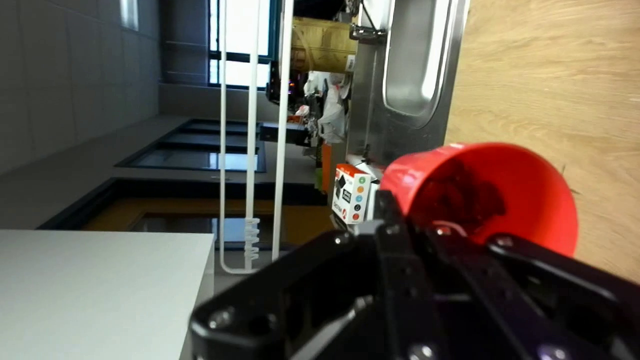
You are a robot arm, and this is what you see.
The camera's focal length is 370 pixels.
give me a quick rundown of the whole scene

A black gripper is at a red cup beside a wood-grain surface, and the view is turned sideways. A metal sink-like basin and a small red-and-white box are nearby. Behind them are a white wire rack, background clutter and a bright window.

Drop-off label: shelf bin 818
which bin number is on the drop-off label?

bin 818

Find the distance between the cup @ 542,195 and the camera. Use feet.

0.6 ft.

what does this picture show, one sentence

A sideways indoor view of a black robot gripper at a red cup, with a wood-grain surface and a metal basin close by.

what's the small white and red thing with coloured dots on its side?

It's a small printed box.

